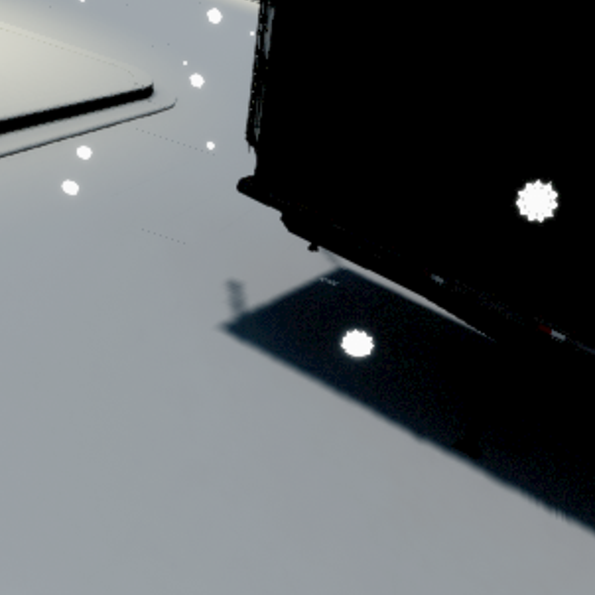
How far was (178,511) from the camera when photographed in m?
4.25

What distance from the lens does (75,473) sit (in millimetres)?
4451

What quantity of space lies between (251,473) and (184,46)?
14.5 metres

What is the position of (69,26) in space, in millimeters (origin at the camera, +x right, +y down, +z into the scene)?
(-4829, -5897, 16022)

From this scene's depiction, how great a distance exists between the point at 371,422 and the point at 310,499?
107 cm

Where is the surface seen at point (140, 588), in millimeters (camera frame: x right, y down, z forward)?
(-884, 1709, 3750)

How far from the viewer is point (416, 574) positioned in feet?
13.1

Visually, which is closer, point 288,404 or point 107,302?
point 288,404

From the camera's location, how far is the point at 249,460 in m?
4.74

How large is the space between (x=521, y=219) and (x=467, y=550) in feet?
7.79

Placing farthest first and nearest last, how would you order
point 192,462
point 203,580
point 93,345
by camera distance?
point 93,345 > point 192,462 > point 203,580

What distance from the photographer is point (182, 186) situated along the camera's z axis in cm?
916

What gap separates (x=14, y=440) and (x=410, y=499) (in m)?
2.79

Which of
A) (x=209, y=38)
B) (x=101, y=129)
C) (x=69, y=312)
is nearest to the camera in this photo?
(x=69, y=312)

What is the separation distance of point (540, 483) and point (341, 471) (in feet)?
5.59

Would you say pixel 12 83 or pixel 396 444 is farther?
pixel 12 83

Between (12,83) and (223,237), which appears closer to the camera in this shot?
(223,237)

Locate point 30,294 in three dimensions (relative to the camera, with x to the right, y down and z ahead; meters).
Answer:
(-2.32, 0.03, 6.27)

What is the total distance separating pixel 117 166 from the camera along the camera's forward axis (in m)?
9.35

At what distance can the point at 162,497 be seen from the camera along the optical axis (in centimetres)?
435

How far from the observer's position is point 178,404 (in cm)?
518

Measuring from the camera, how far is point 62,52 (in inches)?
506

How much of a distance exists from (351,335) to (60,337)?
3.25 meters
